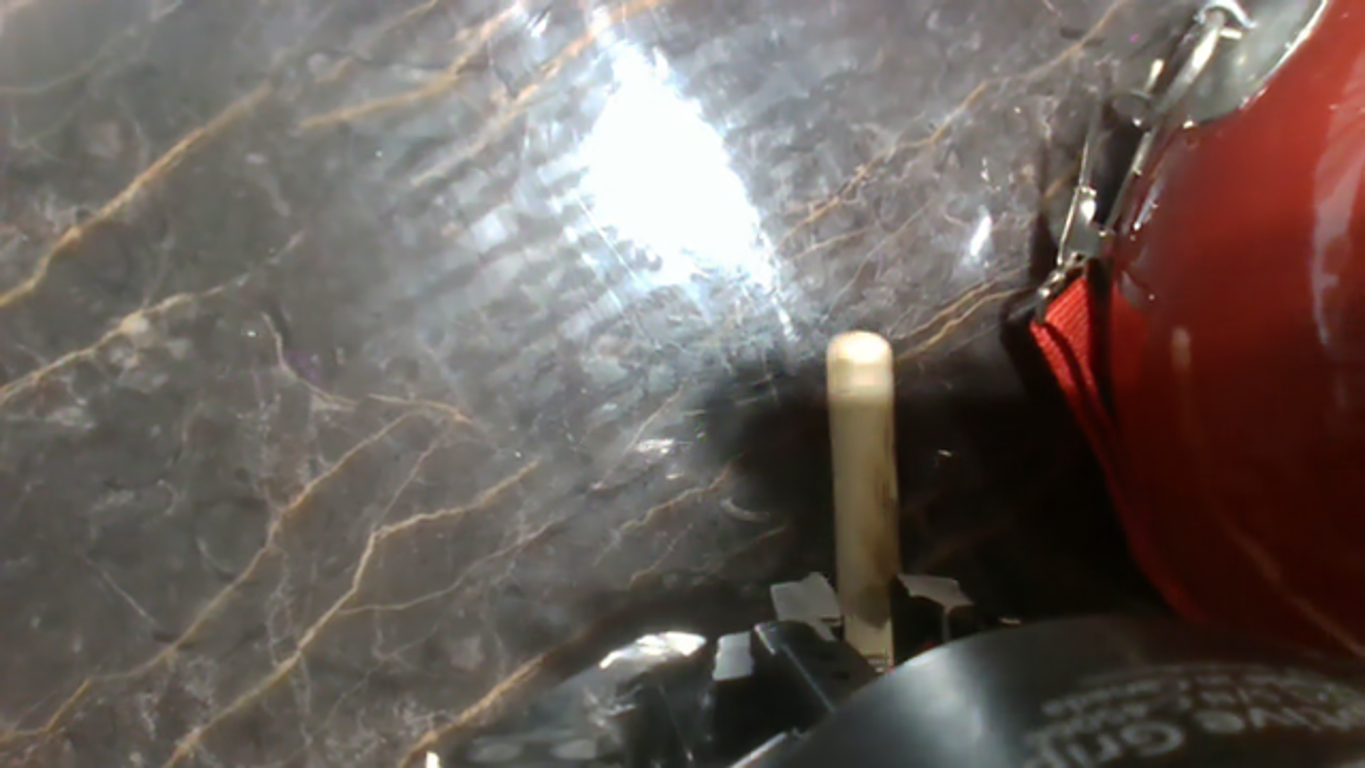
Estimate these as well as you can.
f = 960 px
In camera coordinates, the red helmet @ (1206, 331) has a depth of 16.1 centimeters.
